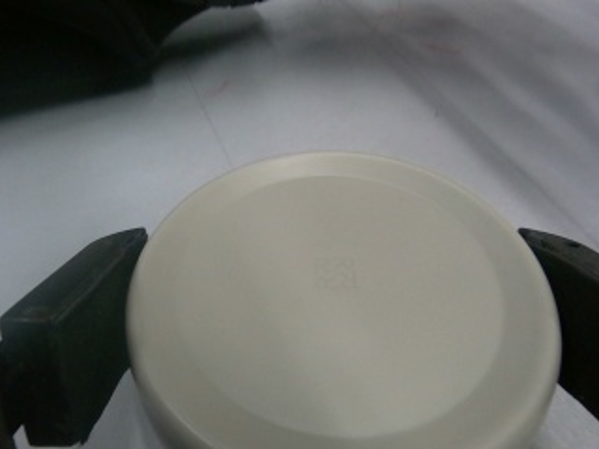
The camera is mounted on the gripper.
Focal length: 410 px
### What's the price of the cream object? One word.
Unknown

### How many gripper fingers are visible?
Two gripper fingers are visible.

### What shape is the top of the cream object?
Round and flat

### What depth does the camera see the lid at column 345, row 309 at (metres)?
roughly 0.070 metres

